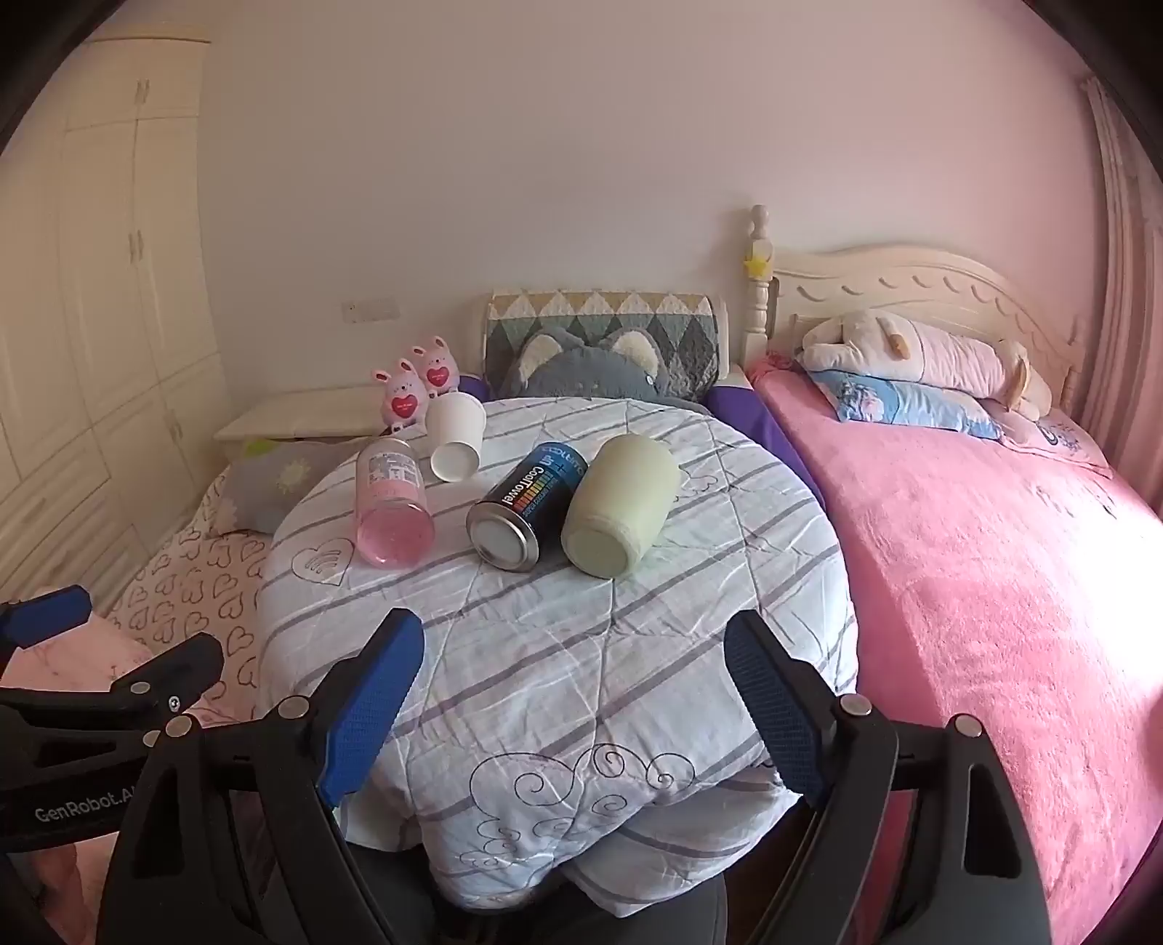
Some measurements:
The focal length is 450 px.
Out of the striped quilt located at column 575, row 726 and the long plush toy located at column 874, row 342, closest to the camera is the striped quilt.
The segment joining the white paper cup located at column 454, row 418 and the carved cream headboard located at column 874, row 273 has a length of 139 centimetres.
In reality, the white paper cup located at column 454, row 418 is 6 centimetres wide.
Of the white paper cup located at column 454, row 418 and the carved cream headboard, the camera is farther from the carved cream headboard.
